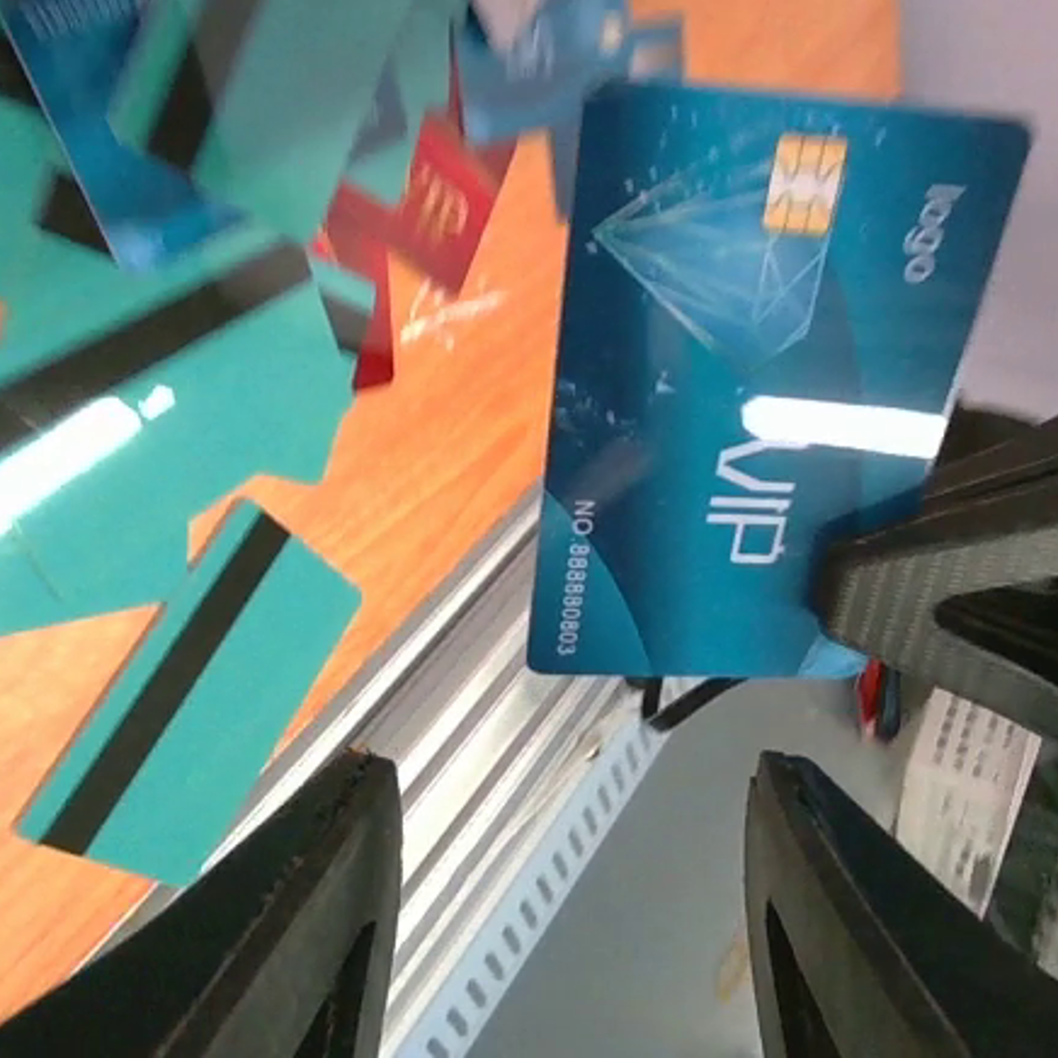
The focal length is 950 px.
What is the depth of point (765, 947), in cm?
8.8
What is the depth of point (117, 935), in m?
0.221
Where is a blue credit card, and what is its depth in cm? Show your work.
Position in the image: (777, 268)
Edges: (555, 372), (944, 411)
Size in the image = sqrt((944 - 555)**2 + (411 - 372)**2) = 391 px
Actual size ~ 5.3 cm
Distance from the camera = focal length * actual size / size in the image = 950 * 5.3 / 391 = 12.9 cm
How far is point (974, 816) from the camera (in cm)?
72.0
